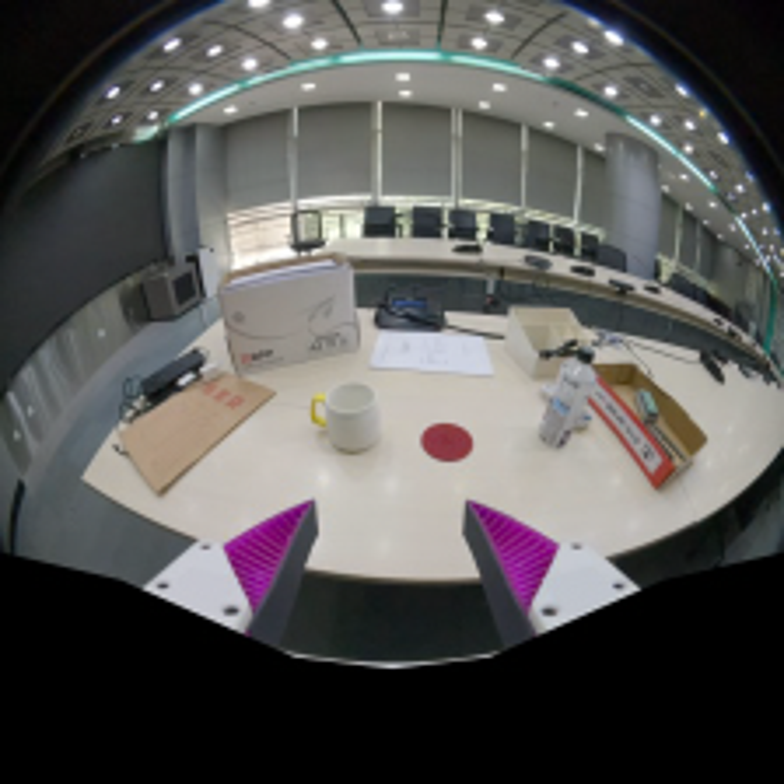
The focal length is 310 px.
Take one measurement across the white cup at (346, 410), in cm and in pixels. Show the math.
Actual size ~ 10.9 cm
Edges: (346, 386), (346, 449)
Size in pixels = 449 - 386 = 63 px
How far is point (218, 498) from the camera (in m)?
0.41
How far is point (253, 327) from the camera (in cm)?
63.3
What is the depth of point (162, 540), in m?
1.02
